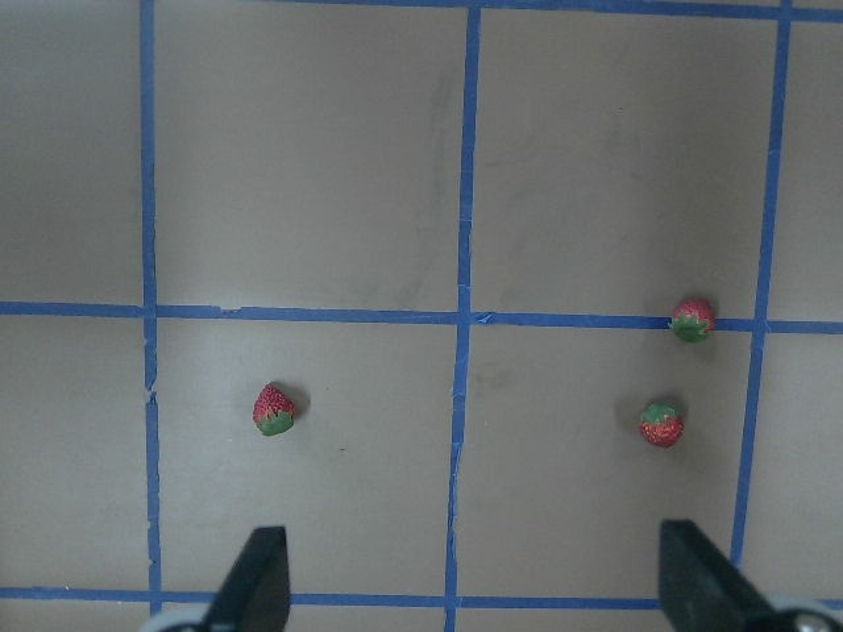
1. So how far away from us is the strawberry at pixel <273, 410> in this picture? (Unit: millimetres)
About 455 mm.
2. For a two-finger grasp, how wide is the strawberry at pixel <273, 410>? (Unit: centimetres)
3 cm wide.
